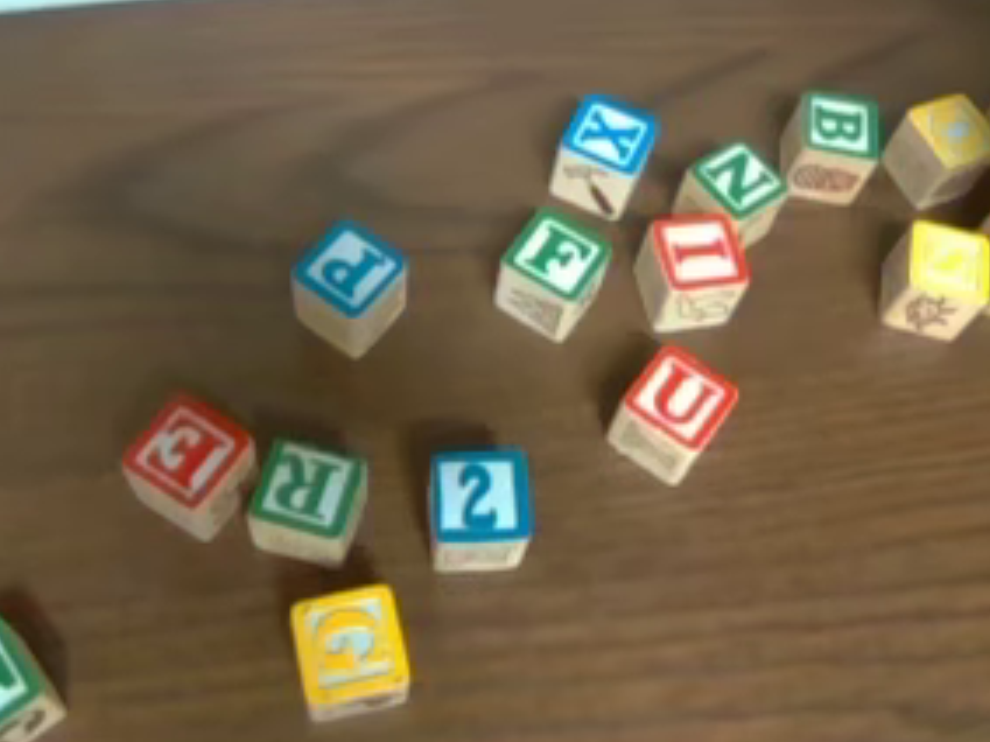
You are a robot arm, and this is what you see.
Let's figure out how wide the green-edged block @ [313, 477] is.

3.1 cm

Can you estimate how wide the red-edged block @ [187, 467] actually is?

3.6 cm

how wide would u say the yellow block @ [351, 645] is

3.0 cm

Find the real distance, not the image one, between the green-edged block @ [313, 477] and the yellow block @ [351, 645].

5.4 cm

